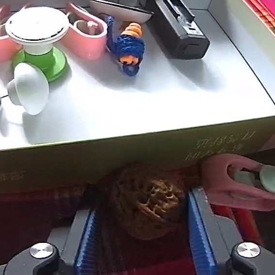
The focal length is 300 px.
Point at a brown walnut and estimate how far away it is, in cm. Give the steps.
Position in the image: (148, 207)
Endpoints: (107, 201), (183, 206)
Size in the image = sqrt((183 - 107)**2 + (206 - 201)**2) = 76 px
Real size ~ 2.9 cm
Distance = focal length * real size / size in the image = 300 * 2.9 / 76 = 11.4 cm
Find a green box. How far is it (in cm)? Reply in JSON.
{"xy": [66, 171], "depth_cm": 11.5}
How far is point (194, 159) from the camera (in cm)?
14.1
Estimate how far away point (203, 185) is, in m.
0.13
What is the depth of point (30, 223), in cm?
11.5
